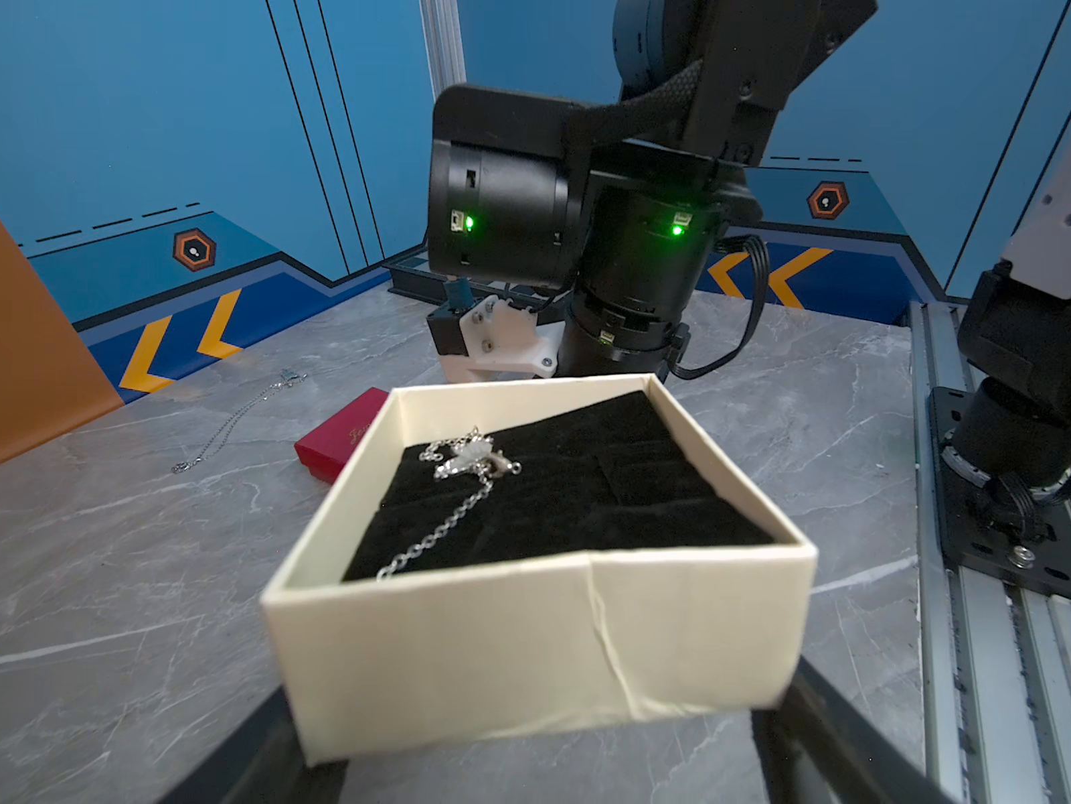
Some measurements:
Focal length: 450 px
Query: What would you say the width of the cream cardboard jewellery box @ [571, 640] is?
Result: Approximately 78 mm
